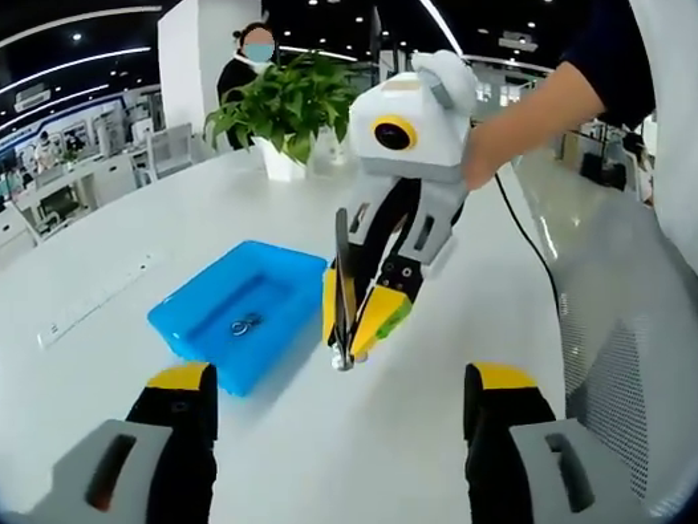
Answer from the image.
Has the potted plant located at <292, 106> got more than 100 cm of space between it and the camera? Write 1 for yes and 0 for no. -> 0
If I'm looking through this camera, how far away is the container located at <239, 313>? Give it in centimetres. Round it. Digits only. -> 30
What distance is the tweezers located at <343, 280> from the camera at? Give it in centimetres. Round it. Digits only. -> 18
Estimate depth: the point at <575, 262>. Give it in centimetres. Round it. Digits only. -> 173
Is the point at <433, 27> farther from the camera than the point at <376, 389>? Write 1 for yes and 0 for no. -> 1
what depth is the point at <400, 472> at
Give it in centimetres. Round it. Digits only. -> 16
From the potted plant located at <292, 106>, how far is the point at <575, 262>? Give it in centimetres. Round it. Digits only. -> 234
i need the depth for the point at <427, 125>
Give it in centimetres. Round it. Digits only. -> 14
